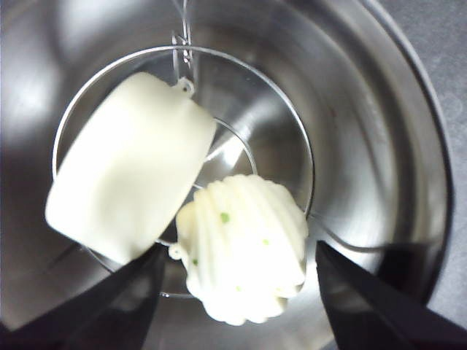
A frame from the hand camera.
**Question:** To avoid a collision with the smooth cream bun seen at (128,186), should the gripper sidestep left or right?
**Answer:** Right.

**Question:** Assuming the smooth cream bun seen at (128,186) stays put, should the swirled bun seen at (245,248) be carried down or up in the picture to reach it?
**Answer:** Up.

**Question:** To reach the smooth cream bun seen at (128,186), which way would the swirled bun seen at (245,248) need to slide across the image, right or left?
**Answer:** Left.

